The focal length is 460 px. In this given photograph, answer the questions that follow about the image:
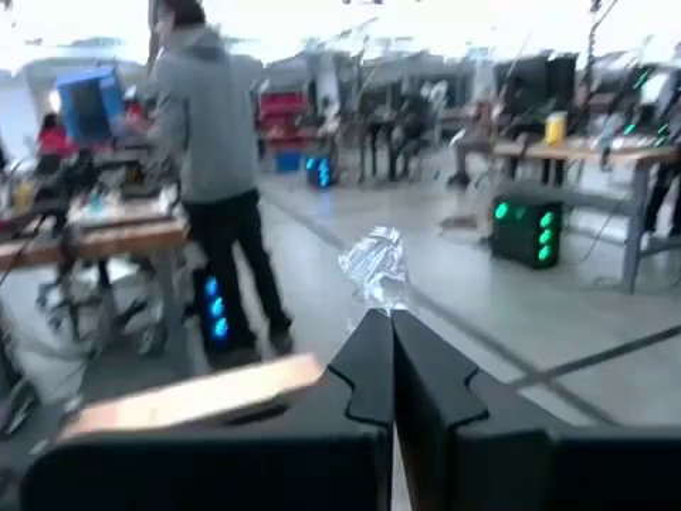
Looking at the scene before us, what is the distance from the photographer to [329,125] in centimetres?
600.8

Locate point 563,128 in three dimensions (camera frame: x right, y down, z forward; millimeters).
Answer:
(1555, -884, 3134)

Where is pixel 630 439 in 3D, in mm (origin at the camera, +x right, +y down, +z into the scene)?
(23, 14, 35)

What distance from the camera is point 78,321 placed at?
2649 millimetres

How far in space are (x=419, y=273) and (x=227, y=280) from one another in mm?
1543

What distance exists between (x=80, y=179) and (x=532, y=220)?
107.27 inches

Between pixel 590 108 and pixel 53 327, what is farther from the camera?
pixel 590 108

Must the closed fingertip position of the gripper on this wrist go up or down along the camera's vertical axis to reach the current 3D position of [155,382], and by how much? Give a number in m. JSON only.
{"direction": "down", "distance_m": 0.472}

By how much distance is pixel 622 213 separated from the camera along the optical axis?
2.686 metres

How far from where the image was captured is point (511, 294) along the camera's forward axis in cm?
282.6

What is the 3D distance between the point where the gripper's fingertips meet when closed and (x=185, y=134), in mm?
1970

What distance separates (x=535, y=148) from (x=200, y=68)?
2.392 meters

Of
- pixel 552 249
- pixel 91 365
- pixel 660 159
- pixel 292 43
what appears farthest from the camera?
pixel 292 43

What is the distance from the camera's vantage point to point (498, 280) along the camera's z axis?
10.036 ft

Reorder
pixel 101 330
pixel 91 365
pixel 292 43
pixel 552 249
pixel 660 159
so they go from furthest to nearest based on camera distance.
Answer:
1. pixel 292 43
2. pixel 552 249
3. pixel 660 159
4. pixel 101 330
5. pixel 91 365

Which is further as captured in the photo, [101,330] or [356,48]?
[356,48]

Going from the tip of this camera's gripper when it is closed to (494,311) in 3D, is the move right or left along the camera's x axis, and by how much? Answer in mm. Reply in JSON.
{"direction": "right", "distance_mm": 874}

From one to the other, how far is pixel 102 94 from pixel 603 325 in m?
3.146

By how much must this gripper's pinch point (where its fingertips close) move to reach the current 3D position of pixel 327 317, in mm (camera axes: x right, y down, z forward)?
(-90, 347, 2634)

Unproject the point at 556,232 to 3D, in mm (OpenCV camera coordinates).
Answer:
(1493, -163, 3122)

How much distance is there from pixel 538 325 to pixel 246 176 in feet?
5.552

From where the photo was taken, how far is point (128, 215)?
1848 millimetres

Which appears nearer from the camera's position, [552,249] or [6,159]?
[6,159]

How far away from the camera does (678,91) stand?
2.748 meters

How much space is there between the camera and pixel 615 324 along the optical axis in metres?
2.363

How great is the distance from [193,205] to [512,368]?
1608 millimetres

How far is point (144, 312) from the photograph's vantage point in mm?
2414
